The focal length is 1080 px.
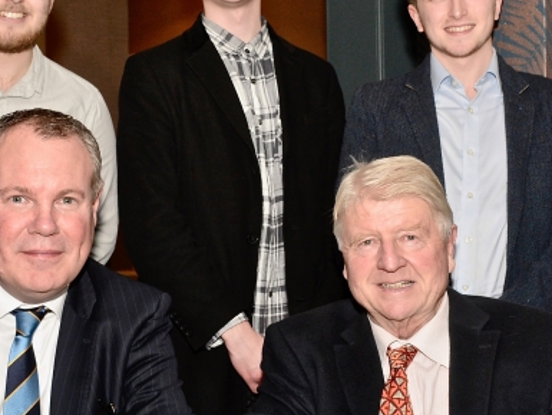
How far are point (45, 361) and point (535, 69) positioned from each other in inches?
55.5

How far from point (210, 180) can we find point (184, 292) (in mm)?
290

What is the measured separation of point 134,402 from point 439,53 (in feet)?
3.62

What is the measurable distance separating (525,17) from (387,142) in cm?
51

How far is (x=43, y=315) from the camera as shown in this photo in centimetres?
186

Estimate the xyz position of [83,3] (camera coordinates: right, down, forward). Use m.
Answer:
(-1.06, -1.13, 6.03)

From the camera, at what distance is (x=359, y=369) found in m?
1.78

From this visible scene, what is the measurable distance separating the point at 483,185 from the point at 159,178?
2.44ft

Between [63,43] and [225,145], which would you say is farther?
[63,43]

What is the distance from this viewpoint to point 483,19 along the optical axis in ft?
7.78

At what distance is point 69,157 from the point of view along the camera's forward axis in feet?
5.95

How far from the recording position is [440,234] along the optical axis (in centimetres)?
180

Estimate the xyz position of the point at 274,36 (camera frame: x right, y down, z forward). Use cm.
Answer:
(0, -43, 275)

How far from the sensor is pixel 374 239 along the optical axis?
1783mm

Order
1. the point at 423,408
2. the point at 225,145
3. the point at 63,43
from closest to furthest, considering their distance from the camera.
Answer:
the point at 423,408, the point at 225,145, the point at 63,43

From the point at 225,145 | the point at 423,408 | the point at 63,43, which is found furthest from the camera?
the point at 63,43

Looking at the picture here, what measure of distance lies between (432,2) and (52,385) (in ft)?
3.97

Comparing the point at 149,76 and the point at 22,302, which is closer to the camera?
the point at 22,302

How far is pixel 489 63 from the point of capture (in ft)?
8.03

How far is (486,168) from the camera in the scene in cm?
240

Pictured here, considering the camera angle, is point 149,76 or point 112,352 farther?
point 149,76

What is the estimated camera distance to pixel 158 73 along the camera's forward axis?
2585 mm

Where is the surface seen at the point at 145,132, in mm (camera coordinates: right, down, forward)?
(-305, -175, 2552)
